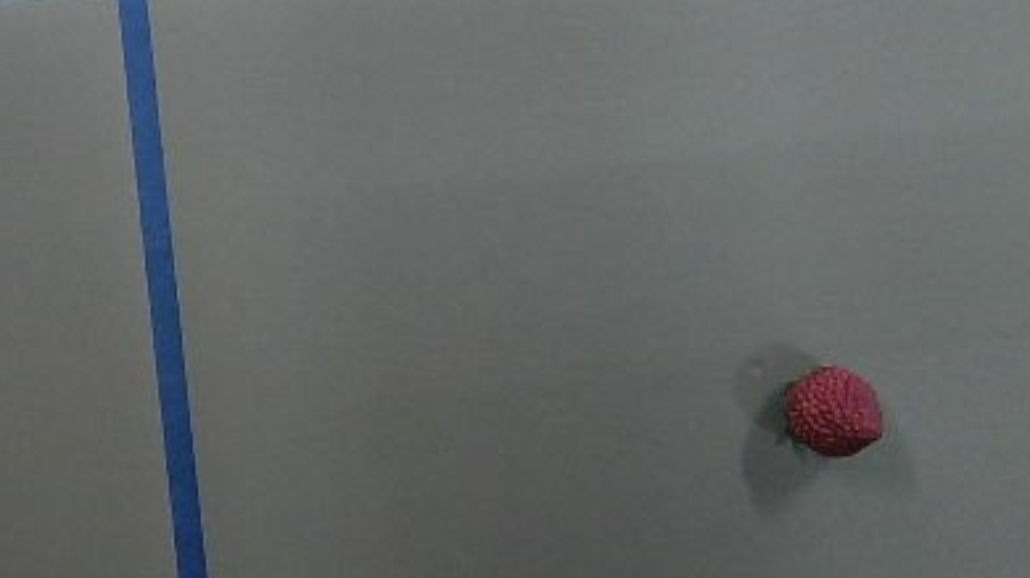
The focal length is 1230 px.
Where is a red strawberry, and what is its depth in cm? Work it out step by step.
Location: (833, 410)
Edges: (819, 371), (847, 456)
Span in the image = √((847 − 819)² + (456 − 371)²) = 89 px
True span ≈ 2.9 cm
Distance from the camera = focal length × true span / span in the image = 1230 × 2.9 / 89 = 40.1 cm
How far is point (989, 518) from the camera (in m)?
0.45
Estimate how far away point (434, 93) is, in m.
0.43
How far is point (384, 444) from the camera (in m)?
0.43
